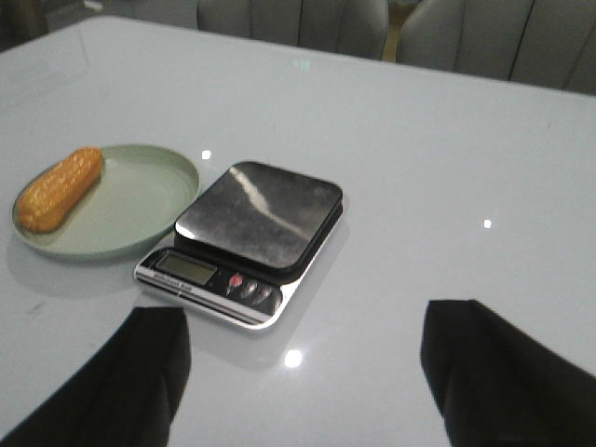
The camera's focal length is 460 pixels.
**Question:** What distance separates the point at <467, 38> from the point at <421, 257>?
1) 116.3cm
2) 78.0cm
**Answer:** 2) 78.0cm

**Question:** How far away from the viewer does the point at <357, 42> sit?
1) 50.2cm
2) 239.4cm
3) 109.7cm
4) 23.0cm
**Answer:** 3) 109.7cm

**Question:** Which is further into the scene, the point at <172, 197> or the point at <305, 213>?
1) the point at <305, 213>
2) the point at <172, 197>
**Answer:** 2) the point at <172, 197>

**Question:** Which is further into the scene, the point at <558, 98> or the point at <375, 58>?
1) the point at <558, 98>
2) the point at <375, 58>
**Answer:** 2) the point at <375, 58>

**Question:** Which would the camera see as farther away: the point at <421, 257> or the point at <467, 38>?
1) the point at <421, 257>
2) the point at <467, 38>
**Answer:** 2) the point at <467, 38>

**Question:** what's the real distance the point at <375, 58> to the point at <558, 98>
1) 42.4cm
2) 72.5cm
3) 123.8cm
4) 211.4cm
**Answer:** 1) 42.4cm

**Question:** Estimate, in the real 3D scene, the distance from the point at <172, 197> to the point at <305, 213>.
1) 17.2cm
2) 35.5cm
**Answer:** 1) 17.2cm

